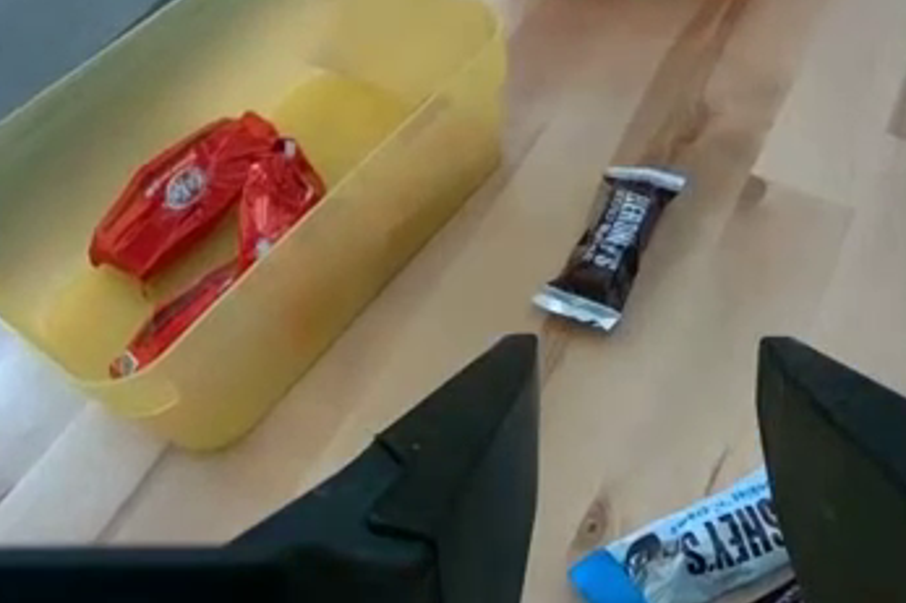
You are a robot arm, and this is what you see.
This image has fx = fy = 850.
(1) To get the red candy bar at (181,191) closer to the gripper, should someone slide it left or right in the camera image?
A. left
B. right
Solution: B
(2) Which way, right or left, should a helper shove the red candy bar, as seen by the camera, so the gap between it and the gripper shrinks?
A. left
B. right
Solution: B
